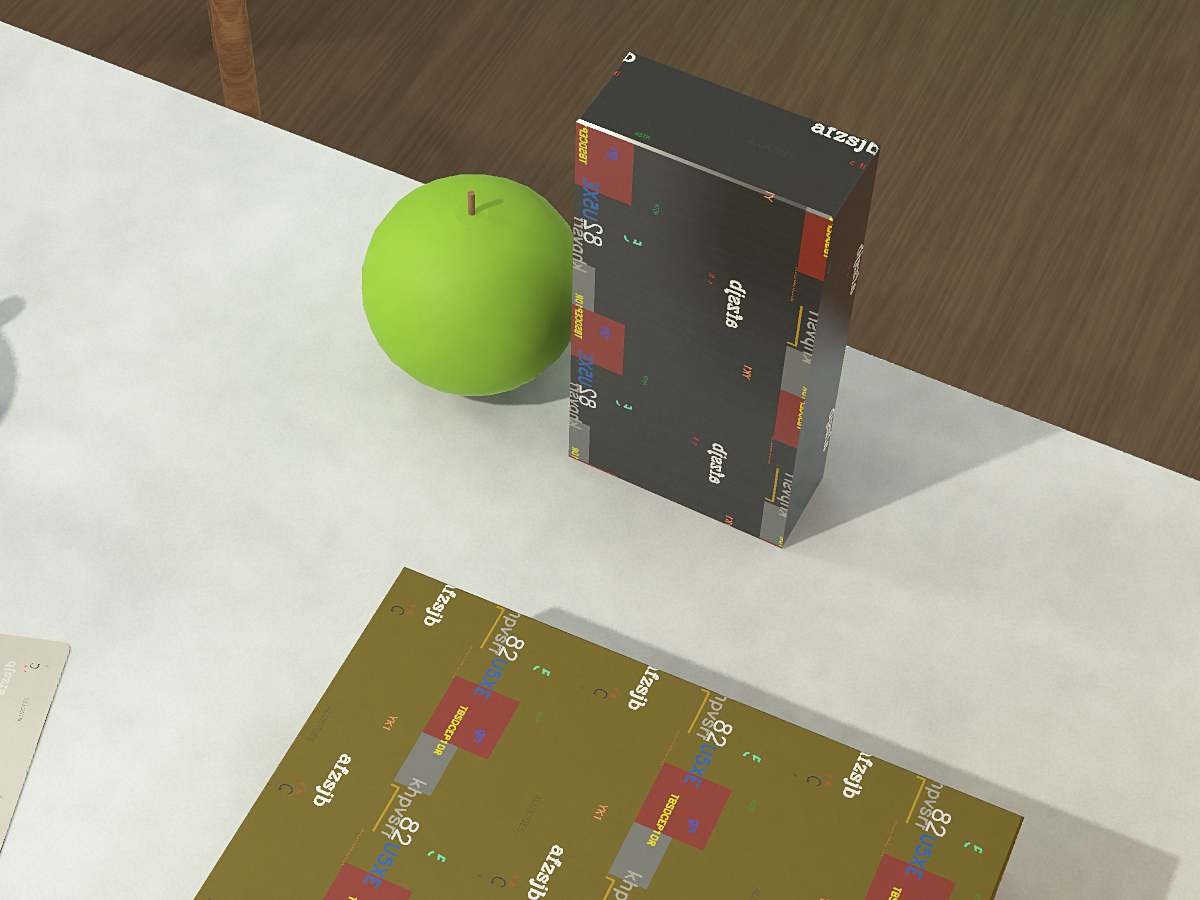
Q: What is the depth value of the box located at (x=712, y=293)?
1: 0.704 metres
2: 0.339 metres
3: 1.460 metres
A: 1
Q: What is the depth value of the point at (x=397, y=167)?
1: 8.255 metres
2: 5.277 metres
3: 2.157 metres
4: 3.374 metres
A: 3
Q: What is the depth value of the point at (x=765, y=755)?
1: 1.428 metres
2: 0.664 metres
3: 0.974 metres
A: 2
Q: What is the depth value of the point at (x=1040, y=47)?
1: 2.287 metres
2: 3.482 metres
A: 1
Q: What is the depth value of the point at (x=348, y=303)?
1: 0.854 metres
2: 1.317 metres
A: 1
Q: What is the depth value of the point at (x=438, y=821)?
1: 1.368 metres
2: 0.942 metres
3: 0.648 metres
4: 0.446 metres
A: 3
